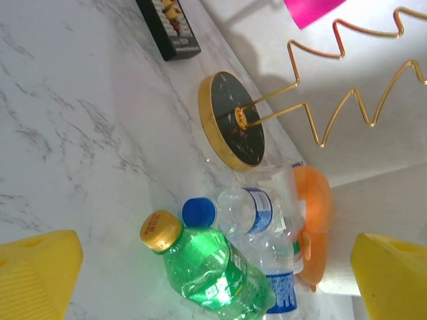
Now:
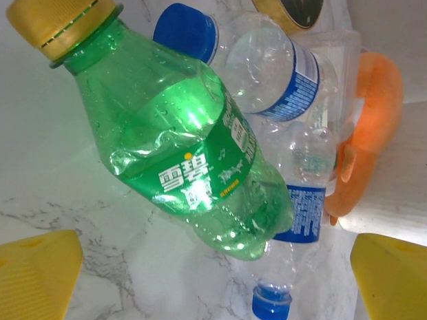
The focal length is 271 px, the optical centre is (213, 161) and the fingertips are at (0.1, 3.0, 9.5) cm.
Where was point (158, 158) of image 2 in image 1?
[204, 283]
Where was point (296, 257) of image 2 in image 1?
out of view
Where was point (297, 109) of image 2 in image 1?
[263, 226]
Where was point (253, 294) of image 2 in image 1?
out of view
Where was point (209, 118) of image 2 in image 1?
[225, 260]
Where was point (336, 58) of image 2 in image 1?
[278, 180]
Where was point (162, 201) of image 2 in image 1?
[206, 304]
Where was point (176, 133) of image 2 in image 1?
[212, 271]
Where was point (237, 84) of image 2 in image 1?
[228, 224]
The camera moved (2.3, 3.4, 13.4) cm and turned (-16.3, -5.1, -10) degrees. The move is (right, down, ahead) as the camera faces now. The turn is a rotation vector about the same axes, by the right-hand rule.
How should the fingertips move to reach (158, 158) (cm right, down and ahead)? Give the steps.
In image 1: (204, 283)
Lens distortion: small
Corrected for the turn = (204, 283) rotated by (16.3, 5.1, 10) degrees = (215, 198)
Parallax in x = 215 - 158 = 57 px
Pixels from centre = 215 - 213 = 2 px
Depth = (focal length · move right - pixels from centre · move ahead) / parallax = (271 · 2.3 - 2 · 13.4) / 57 = (623.3 - 26.8) / 57 = 596.5 / 57 = 10.5 cm
Right of the camera = (x - centre x) · depth / focal length = (158 - 213) · 10.5 / 271 = -2.1 cm
Down from the camera = (y - centre y) · depth / focal length = (158 - 161) · 10.5 / 271 = -0.1 cm
Offset = (right, down, depth) - fingertips = (-2.1, -0.1, 10.5) - (0.1, 3.0, 9.5) = (-2.2, -3.1, 1.0) cm
Between the fingers? no
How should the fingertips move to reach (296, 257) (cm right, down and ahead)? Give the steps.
In image 1: out of view, so can't triangulate
Depth by eye ≈ 19.4 cm
Right of the camera = (x - centre x) · depth / focal length = (296 - 213) · 19.4 / 271 = 5.9 cm
Down from the camera = (y - centre y) · depth / focal length = (257 - 161) · 19.4 / 271 = 6.9 cm
Offset = (right, down, depth) - fingertips = (5.9, 6.9, 19.4) - (0.1, 3.0, 9.5) = (5.8, 3.9, 9.9) cm
Between the fingers? no
